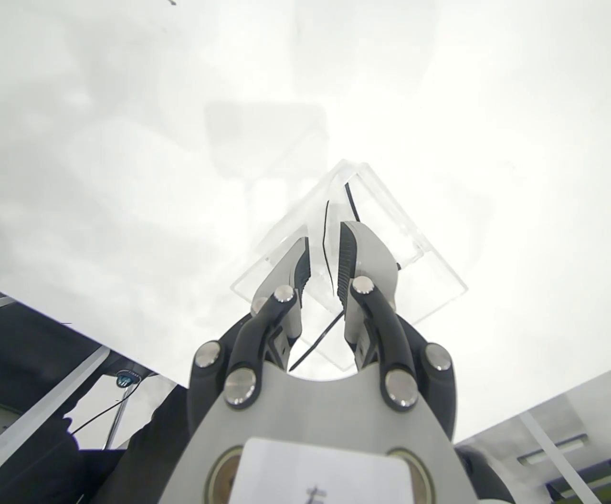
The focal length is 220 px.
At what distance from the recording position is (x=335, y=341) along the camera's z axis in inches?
7.35

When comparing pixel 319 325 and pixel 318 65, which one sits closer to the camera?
pixel 318 65

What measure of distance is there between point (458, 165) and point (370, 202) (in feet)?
0.192

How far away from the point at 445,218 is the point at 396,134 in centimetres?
6.7

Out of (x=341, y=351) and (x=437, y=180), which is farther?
(x=341, y=351)

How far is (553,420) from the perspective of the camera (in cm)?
140.5

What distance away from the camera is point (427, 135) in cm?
12.6

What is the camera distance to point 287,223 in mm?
144

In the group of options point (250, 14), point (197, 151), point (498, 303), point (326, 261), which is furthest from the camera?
point (498, 303)

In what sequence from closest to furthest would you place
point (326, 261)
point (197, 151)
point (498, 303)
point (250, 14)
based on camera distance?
point (250, 14) < point (197, 151) < point (326, 261) < point (498, 303)

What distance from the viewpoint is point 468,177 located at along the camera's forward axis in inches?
5.36

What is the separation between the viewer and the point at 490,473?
1.382 meters

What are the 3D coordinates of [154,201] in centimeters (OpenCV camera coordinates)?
(-10.8, -2.2, 13.6)

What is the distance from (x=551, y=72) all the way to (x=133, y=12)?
0.708 feet

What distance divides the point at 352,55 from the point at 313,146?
0.048 m

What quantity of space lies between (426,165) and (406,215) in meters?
0.033

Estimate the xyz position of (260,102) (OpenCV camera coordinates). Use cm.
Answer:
(-3.5, -7.3, 11.7)

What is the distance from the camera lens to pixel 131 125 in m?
0.119

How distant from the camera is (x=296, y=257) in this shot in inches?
4.07

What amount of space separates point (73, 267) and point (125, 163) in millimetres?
93

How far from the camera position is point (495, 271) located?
0.165m

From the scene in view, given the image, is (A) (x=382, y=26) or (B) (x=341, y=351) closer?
(A) (x=382, y=26)

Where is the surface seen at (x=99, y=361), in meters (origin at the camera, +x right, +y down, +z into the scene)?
(-0.513, 0.287, 0.484)
